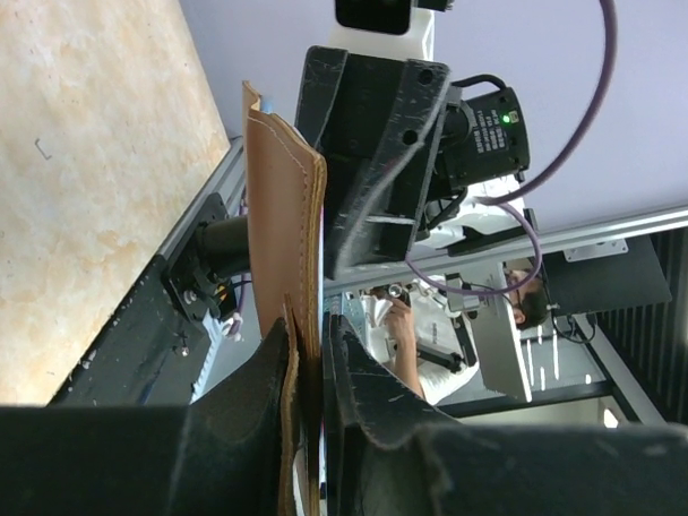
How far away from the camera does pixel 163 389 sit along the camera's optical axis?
0.389 metres

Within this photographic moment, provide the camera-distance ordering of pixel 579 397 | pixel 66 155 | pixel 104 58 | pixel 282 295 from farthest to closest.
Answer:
pixel 579 397
pixel 104 58
pixel 66 155
pixel 282 295

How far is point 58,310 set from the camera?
0.975 ft

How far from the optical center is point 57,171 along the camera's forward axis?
32.4 cm

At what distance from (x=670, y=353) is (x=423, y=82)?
4314 millimetres

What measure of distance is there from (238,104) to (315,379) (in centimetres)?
70.1

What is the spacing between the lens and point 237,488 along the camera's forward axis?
0.161 feet

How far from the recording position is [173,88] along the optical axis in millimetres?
556

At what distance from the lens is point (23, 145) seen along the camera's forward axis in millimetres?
296

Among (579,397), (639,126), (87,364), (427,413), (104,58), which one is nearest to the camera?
(427,413)

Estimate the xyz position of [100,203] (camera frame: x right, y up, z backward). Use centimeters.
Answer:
(-18.9, 4.3, -36.7)

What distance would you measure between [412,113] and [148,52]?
1.291 ft

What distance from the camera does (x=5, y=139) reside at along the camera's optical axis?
28.1 centimetres

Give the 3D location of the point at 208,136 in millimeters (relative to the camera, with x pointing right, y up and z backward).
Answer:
(-180, 162, -641)

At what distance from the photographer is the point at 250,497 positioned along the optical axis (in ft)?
0.179

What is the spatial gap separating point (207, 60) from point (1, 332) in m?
0.560

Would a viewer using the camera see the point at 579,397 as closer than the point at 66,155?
No

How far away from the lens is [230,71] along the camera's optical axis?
71.5 centimetres

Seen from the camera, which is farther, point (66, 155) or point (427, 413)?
point (66, 155)

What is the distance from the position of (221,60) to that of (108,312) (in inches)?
19.13

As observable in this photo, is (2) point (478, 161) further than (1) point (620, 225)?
No

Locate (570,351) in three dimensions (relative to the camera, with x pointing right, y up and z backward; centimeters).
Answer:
(217.6, -90.0, -482.1)

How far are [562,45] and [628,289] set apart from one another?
1.662 feet
